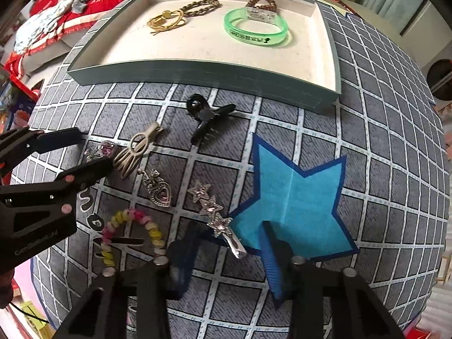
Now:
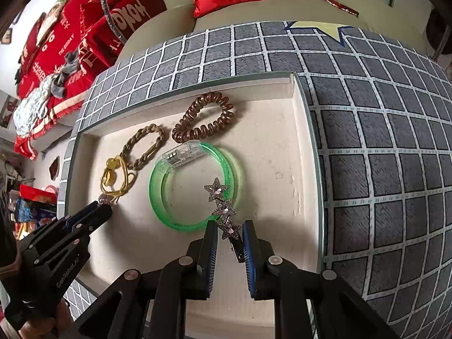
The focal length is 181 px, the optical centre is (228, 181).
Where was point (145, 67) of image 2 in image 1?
out of view
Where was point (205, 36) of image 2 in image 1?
out of view
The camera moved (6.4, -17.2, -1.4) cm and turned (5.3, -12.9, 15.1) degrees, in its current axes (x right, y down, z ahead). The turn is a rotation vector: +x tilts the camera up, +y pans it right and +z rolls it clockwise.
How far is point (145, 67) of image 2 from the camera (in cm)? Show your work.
In image 1: out of view, so can't triangulate
Estimated depth: about 23.4 cm
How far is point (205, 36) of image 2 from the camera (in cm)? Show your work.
In image 1: out of view, so can't triangulate
Estimated depth: about 20.8 cm
